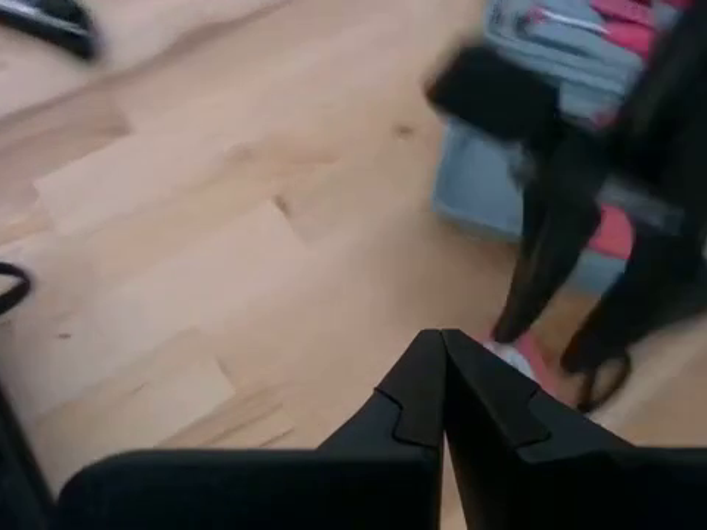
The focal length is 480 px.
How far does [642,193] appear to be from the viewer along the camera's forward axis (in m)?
0.16

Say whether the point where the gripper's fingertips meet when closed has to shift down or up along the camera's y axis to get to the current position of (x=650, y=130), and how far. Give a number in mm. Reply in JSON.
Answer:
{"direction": "up", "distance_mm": 64}

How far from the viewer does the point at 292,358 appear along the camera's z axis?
269 mm

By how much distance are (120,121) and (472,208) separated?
23.3 centimetres

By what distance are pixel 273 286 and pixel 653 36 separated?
31.1 cm

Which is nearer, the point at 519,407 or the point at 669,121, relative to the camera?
the point at 519,407

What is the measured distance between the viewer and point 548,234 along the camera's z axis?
0.18m

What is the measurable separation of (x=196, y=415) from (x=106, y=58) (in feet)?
0.82

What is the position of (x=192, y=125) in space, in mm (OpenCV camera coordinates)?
(-104, -91, 321)

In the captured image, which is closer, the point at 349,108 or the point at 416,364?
the point at 416,364

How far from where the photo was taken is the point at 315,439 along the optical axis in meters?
0.26

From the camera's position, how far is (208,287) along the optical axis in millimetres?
284

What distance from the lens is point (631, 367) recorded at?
26.2 centimetres

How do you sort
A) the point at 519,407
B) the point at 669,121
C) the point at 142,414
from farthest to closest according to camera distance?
the point at 142,414
the point at 669,121
the point at 519,407

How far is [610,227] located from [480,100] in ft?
0.51

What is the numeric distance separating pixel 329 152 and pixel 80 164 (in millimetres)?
155

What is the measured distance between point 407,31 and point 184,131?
17.2cm

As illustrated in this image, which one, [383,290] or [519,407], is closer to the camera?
[519,407]

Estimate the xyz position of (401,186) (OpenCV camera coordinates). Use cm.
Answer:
(3.1, -5.0, 30.4)

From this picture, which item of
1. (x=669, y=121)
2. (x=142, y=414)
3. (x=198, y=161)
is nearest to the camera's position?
(x=669, y=121)

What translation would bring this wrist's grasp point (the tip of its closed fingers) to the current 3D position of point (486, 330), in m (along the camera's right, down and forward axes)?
(0.058, 0.018, 0.164)

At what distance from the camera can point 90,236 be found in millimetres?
295

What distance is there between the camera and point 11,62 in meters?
0.34

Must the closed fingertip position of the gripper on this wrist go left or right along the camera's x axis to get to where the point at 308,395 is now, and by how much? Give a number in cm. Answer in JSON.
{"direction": "left", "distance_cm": 4.3}

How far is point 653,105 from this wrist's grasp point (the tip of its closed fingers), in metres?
0.11

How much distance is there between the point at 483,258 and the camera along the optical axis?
0.940 ft

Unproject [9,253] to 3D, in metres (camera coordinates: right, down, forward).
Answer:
(-0.199, -0.006, 0.292)
